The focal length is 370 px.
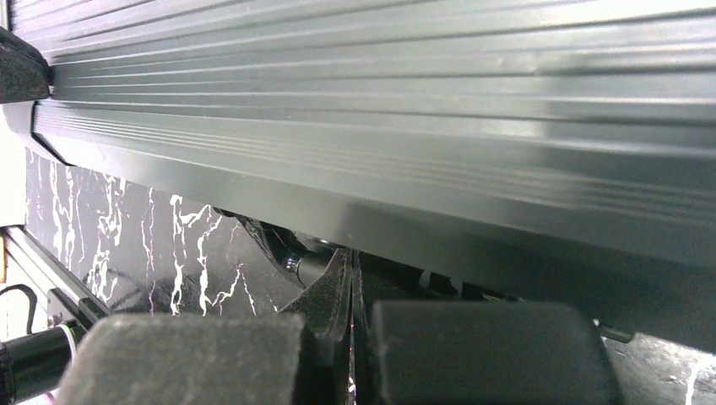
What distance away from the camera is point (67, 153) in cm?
13.6

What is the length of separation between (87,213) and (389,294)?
400mm

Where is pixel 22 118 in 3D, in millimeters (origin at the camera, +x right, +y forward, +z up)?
(-137, 148, 36)

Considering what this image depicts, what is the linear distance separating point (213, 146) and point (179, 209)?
0.695ft

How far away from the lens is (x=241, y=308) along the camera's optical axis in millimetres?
234

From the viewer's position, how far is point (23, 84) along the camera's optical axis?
126 millimetres

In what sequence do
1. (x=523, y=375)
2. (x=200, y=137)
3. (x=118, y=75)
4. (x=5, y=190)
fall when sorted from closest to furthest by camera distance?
1. (x=523, y=375)
2. (x=200, y=137)
3. (x=118, y=75)
4. (x=5, y=190)

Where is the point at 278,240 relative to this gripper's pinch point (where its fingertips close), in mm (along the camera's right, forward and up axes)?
(-36, 22, 3)

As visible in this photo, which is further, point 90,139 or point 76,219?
point 76,219

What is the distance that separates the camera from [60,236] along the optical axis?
42.3 centimetres

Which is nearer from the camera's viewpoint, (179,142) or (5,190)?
(179,142)

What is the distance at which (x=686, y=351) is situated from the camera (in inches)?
4.34

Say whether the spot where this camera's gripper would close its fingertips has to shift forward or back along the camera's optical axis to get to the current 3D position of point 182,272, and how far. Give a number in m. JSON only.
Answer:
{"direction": "forward", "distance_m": 0.123}

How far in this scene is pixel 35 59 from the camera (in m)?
0.126

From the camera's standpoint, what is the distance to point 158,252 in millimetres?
291

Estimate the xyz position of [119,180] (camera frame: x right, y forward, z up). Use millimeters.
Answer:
(-213, 323, 23)

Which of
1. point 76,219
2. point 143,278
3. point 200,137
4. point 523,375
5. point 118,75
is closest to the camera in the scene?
point 523,375

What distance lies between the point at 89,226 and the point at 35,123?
0.275 meters

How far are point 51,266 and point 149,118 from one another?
0.491 m

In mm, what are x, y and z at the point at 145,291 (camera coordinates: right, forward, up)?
(-182, 310, -73)

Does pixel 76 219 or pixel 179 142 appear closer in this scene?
pixel 179 142

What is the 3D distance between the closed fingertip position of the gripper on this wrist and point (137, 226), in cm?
24.6

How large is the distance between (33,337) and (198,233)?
0.271m

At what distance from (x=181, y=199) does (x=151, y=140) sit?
186mm

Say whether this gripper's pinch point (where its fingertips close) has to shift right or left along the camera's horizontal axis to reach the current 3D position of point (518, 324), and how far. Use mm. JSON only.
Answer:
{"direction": "right", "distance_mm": 16}

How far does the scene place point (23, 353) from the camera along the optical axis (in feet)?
1.153

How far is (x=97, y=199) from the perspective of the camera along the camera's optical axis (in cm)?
35.4
